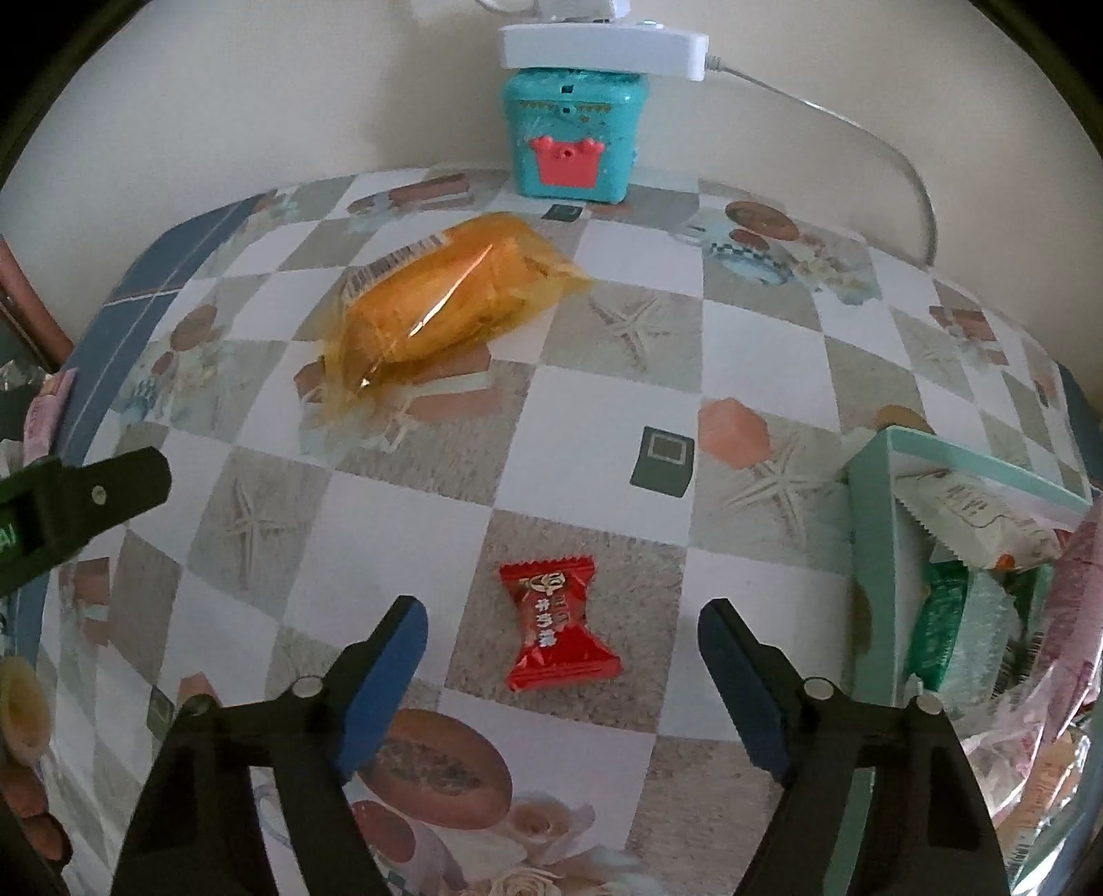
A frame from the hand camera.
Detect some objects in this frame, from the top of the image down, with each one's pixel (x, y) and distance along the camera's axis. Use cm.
orange packaged snack: [469, 284]; 14.0 cm
green storage box: [891, 549]; 10.2 cm
red wrapped candy: [558, 648]; 10.5 cm

